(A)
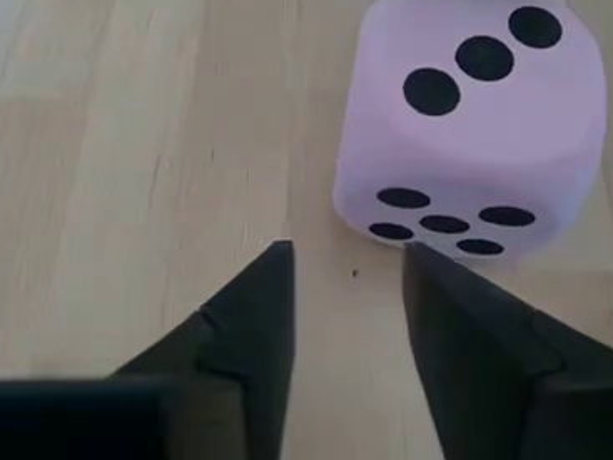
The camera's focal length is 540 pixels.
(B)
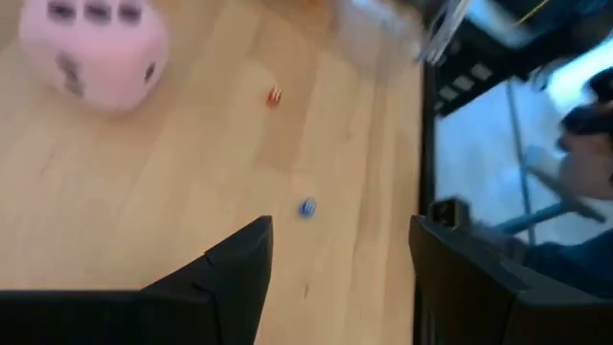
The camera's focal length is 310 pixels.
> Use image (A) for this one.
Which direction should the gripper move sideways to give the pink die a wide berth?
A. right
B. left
B
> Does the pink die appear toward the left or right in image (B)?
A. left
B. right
A
